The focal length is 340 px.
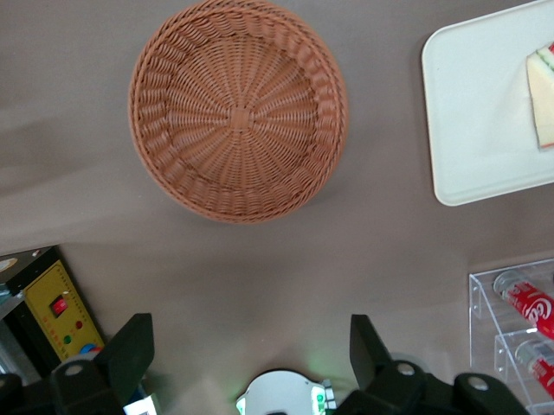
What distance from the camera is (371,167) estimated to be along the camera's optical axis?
1.734 feet

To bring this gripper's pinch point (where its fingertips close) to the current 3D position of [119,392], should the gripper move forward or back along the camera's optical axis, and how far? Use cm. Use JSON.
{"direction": "back", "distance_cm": 4.6}

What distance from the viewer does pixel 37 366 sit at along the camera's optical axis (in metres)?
0.511

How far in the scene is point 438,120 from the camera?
0.501 meters

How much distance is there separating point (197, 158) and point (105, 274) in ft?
0.933

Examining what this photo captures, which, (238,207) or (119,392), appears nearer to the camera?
(119,392)

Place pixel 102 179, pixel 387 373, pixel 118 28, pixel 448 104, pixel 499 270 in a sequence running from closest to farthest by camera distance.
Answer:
pixel 387 373, pixel 118 28, pixel 448 104, pixel 102 179, pixel 499 270

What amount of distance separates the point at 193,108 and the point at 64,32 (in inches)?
7.70

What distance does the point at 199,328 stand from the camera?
0.645 meters

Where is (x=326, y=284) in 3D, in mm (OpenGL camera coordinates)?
(86, -133, -610)

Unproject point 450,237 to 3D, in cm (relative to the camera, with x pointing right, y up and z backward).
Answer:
(29.5, -4.4, -57.7)

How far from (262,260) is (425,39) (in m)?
0.419

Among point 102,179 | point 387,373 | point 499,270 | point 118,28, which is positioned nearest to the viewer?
point 387,373

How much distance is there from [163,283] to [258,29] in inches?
17.48

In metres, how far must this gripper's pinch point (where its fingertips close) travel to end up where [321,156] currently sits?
0.349

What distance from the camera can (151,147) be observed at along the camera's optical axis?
0.468 m

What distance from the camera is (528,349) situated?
0.569m

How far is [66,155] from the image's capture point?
517mm

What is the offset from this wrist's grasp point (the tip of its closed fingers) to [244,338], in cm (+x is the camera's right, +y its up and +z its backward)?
(-5.6, -19.5, -49.2)

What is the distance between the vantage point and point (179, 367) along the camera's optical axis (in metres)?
0.683

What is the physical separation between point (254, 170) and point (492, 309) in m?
0.505

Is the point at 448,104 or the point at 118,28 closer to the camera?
the point at 118,28

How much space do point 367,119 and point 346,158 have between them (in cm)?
6.5

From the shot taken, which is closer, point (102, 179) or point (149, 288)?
point (102, 179)

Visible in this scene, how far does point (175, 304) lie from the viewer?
2.047 ft

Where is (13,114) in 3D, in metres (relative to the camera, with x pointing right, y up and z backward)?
(-0.393, 0.144, -0.494)

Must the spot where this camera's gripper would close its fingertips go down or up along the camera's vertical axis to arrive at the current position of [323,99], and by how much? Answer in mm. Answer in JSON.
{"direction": "up", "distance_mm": 207}
